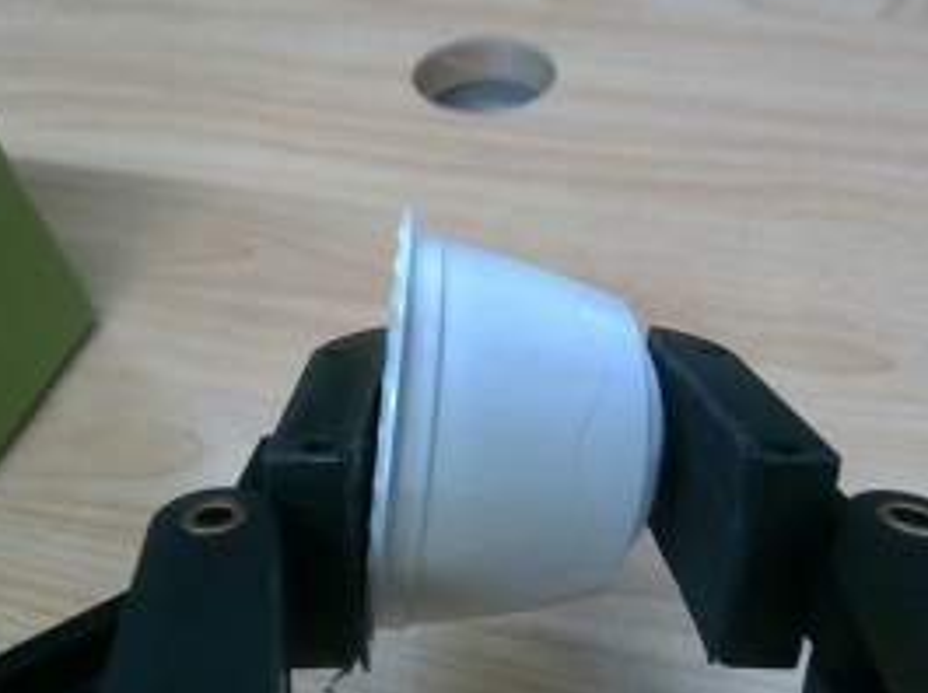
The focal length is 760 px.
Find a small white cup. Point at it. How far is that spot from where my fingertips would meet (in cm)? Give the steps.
Where the fingertips would meet: at (500, 404), depth ≈ 11.2 cm
Small white cup: at (520, 407), depth ≈ 8.0 cm
Forward = object depth − fingertip depth = 8.0 − 11.2 = -3.2 cm
Right of the fingertips ≈ 0.0 cm
Down from the fingertips ≈ -0.1 cm
Total distance = √(forward² + right² + down²) = √((-3.2)² + 0.0² + (-0.1)²) = 3.2 cm
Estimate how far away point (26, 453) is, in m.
0.174
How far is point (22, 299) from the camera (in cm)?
17.1
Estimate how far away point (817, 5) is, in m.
0.282
